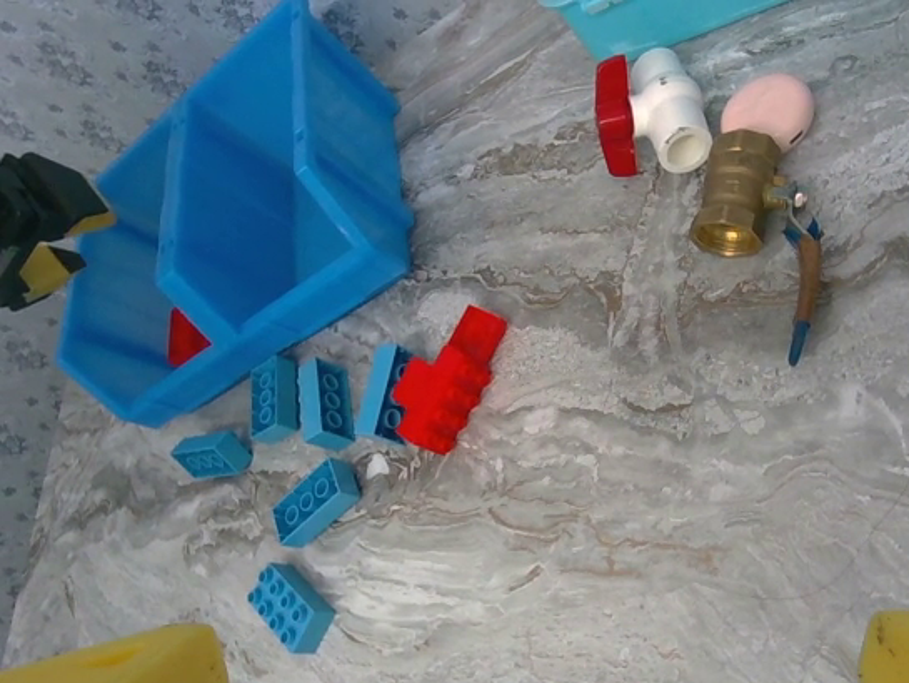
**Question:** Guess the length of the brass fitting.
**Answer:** The longest measurement of the brass fitting is around 62 mm.

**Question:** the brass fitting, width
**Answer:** The brass fitting measures 44 mm across.

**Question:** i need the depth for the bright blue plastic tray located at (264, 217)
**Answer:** The distance from the camera to the bright blue plastic tray located at (264, 217) is 576 mm.

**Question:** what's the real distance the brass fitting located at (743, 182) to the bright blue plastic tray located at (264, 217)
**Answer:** A straight line from the brass fitting located at (743, 182) to the bright blue plastic tray located at (264, 217) would be 428 mm long.

